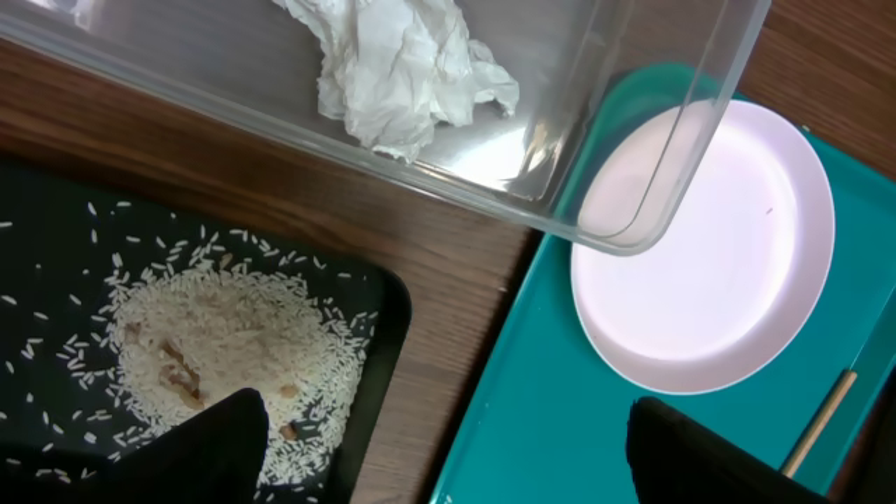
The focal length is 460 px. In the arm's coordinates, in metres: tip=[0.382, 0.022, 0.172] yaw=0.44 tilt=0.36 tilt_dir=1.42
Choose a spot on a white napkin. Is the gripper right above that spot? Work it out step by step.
White napkin: at (409, 74)
Going straight down, the gripper lands at: (385, 263)
Error right in the picture: about 0.009 m
Error up in the picture: about 0.096 m
Picture right, in the arm's axes = (cos(yaw), sin(yaw)) = (cos(0.44), sin(0.44)) = (0.905, 0.426)
Picture up, in the arm's axes = (-sin(yaw), cos(yaw)) = (-0.426, 0.905)
Move = error right * picture right + error up * picture up = 0.009 * (0.905, 0.426) + 0.096 * (-0.426, 0.905) = (-0.033, 0.091) m
Target = tip + move = (0.382, 0.022) + (-0.033, 0.091) = (0.349, 0.113) m
Length of the move = sqrt((-0.033)^2 + 0.091^2) = 0.097 m
Lined up (within 0.02 m)? 0.097 >= 0.02, so no
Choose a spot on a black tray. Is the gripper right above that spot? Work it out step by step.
Black tray: at (48, 247)
Going straight down, the gripper lands at: (385, 263)
Error right in the picture: about -0.169 m
Error up in the picture: about 0.013 m
Picture right, in the arm's axes = (cos(yaw), sin(yaw)) = (cos(0.44), sin(0.44)) = (0.905, 0.426)
Picture up, in the arm's axes = (-sin(yaw), cos(yaw)) = (-0.426, 0.905)
Move = error right * picture right + error up * picture up = -0.169 * (0.905, 0.426) + 0.013 * (-0.426, 0.905) = (-0.158, -0.060) m
Target = tip + move = (0.382, 0.022) + (-0.158, -0.060) = (0.224, -0.038) m
Length of the move = sqrt((-0.158)^2 + (-0.060)^2) = 0.169 m
Lined up (within 0.02 m)? 0.169 >= 0.02, so no
